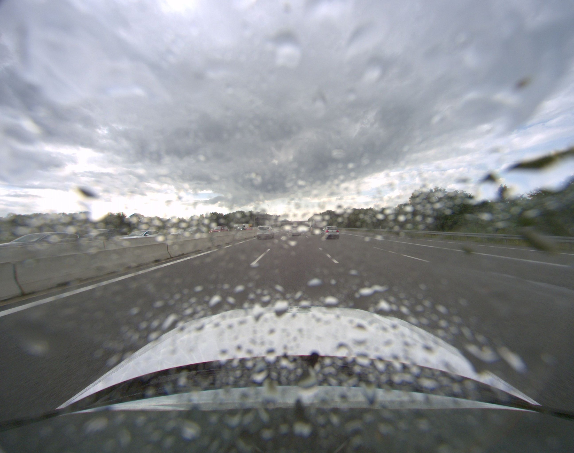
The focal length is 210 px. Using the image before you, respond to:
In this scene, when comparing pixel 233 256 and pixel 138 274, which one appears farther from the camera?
pixel 233 256

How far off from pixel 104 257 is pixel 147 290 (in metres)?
3.66

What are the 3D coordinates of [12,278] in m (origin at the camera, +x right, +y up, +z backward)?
(-6.53, -1.23, -5.04)

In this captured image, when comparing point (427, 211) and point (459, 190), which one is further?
point (459, 190)

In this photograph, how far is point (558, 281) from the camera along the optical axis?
18.1 ft

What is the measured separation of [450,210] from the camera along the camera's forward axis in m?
38.4

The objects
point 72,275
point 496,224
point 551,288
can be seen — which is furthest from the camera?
point 496,224

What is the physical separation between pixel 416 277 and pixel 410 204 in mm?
42689

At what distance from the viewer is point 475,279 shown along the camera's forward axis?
576cm

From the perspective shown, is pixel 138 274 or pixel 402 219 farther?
pixel 402 219

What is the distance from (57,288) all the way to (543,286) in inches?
481

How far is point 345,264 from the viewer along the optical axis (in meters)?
8.43

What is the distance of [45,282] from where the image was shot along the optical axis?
559 cm

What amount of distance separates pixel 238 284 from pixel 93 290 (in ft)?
12.3

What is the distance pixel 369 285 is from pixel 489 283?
3015 mm

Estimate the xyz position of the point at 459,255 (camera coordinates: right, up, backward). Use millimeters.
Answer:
(8139, -1441, -10402)

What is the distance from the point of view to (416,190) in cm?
4329

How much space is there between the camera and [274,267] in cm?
805

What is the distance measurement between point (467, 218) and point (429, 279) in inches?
1567

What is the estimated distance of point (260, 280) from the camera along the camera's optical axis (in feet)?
20.6

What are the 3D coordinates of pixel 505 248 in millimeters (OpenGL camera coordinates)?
(12681, -1370, -12698)

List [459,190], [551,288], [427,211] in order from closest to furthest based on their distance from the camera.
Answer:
1. [551,288]
2. [427,211]
3. [459,190]

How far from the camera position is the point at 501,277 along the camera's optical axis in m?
6.06
